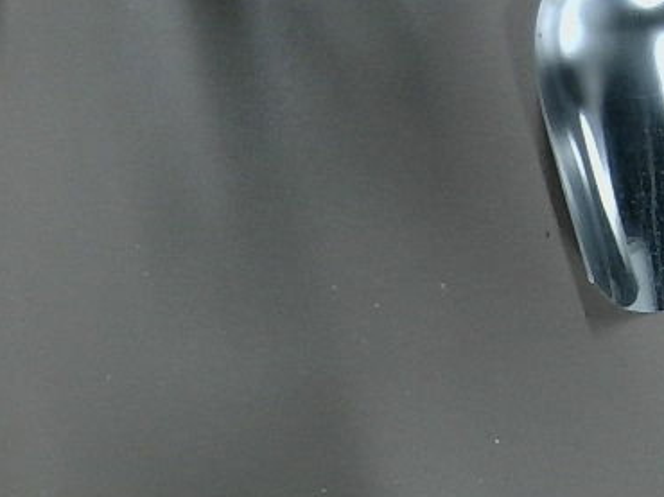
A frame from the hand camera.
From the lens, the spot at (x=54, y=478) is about 334 mm away.
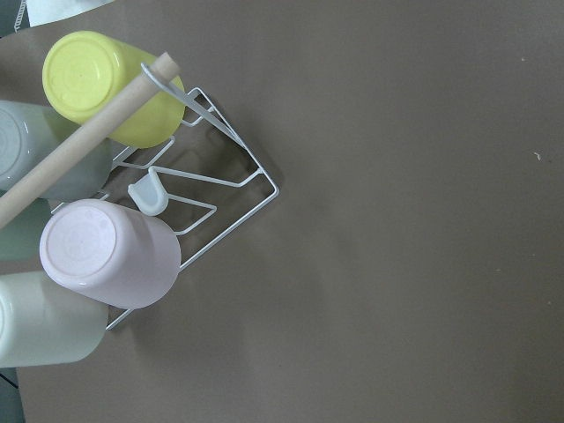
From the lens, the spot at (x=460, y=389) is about 356 mm away.
